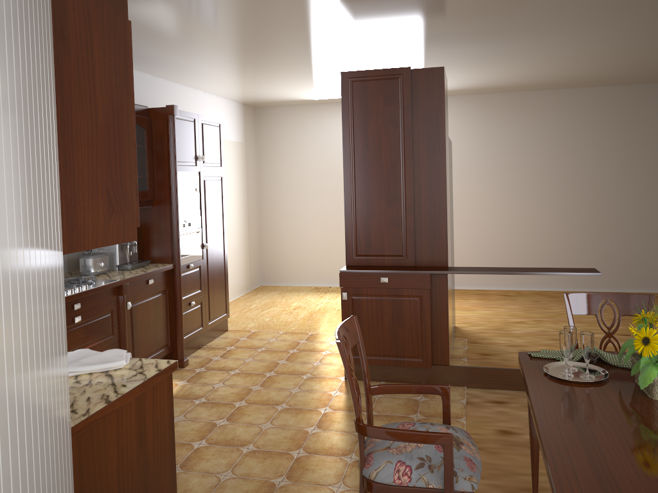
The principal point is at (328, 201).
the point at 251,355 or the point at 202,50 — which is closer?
the point at 202,50

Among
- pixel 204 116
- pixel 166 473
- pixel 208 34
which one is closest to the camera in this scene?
pixel 166 473

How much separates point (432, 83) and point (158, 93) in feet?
8.99

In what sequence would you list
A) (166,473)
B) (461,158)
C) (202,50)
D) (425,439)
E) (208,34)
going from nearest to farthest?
(425,439) → (166,473) → (208,34) → (202,50) → (461,158)

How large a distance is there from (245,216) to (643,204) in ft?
15.9

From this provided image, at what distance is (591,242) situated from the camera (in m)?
6.85

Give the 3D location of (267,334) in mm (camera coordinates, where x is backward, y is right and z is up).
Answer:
(-5310, -574, -1245)

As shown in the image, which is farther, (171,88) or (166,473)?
(171,88)

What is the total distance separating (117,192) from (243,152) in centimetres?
568

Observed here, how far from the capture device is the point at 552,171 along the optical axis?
6922mm

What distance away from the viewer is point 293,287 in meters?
7.64

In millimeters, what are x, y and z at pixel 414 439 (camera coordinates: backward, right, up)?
(-1662, 249, -698)

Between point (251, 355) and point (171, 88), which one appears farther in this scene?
point (171, 88)

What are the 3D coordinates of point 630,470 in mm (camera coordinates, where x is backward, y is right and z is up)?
(-1285, 683, -610)

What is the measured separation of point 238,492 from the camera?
2.62 metres

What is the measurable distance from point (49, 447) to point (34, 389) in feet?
0.66

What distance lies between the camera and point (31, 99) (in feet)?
3.44

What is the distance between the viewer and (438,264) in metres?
3.99

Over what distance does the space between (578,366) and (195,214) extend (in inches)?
138

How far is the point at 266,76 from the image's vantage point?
547 cm

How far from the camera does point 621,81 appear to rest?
6.40m

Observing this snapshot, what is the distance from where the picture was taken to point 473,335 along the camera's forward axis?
16.8 feet

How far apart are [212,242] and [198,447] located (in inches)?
90.2
